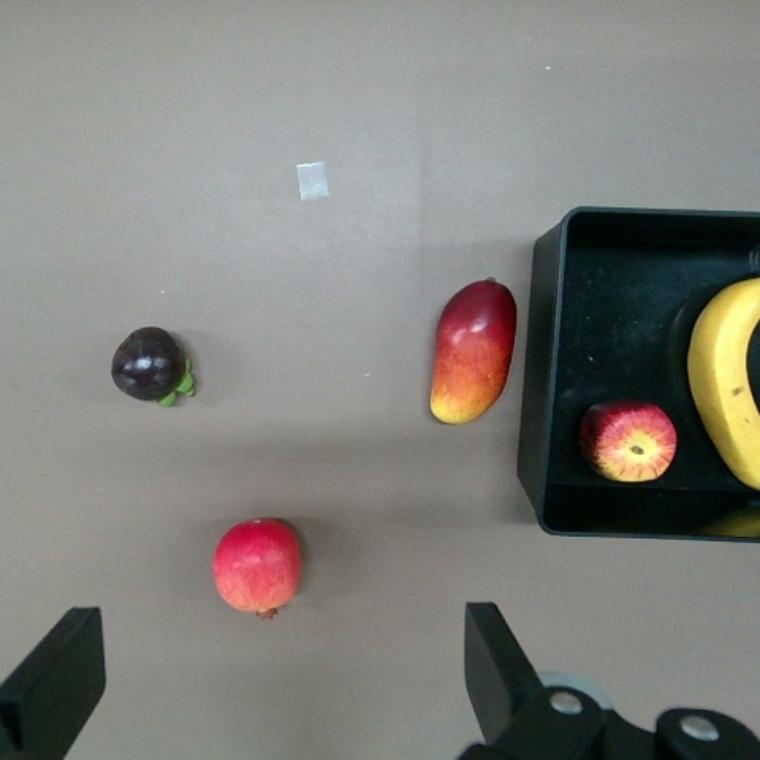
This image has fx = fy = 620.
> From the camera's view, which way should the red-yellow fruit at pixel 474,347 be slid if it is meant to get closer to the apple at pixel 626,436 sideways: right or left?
right
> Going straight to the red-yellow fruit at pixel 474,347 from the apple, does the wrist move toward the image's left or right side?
left
